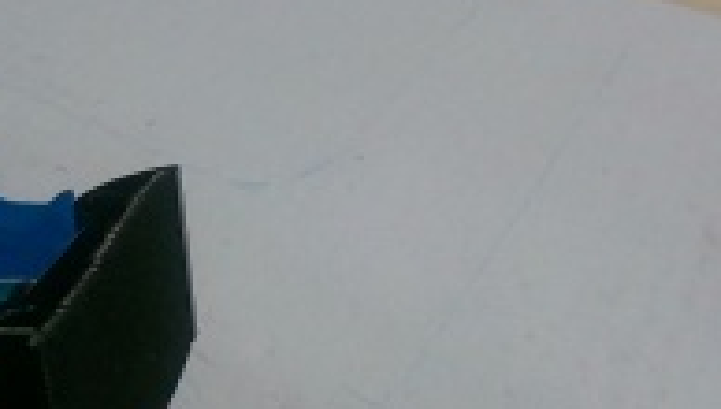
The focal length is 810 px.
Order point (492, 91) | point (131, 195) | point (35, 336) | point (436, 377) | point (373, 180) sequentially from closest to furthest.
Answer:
point (35, 336)
point (131, 195)
point (436, 377)
point (373, 180)
point (492, 91)

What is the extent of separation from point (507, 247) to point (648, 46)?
0.452 ft

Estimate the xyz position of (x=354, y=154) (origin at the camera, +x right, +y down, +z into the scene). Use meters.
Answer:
(-0.002, -0.019, 0.305)

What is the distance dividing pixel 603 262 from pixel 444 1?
6.65 inches

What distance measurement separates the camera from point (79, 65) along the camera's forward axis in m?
0.355

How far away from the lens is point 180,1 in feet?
1.277

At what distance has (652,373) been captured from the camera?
0.231 meters

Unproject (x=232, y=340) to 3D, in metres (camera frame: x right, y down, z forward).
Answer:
(-0.039, 0.041, 0.246)

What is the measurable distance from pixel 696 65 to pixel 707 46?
0.016 m

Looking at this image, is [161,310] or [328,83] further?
[328,83]

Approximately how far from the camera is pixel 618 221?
27.5 cm

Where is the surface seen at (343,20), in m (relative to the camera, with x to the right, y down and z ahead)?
(-0.007, -0.084, 0.373)

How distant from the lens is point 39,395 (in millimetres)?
71

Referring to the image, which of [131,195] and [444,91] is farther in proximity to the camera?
[444,91]

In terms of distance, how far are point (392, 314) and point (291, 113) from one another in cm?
10.9

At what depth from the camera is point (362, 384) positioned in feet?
0.763

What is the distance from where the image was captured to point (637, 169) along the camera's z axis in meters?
0.293

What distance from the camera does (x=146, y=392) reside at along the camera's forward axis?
0.093 m

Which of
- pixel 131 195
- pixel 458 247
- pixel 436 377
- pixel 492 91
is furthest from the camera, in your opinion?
pixel 492 91

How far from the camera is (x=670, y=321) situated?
243mm

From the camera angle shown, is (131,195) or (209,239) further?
(209,239)

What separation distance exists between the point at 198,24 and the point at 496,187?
0.550 feet

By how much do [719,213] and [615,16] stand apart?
0.417ft
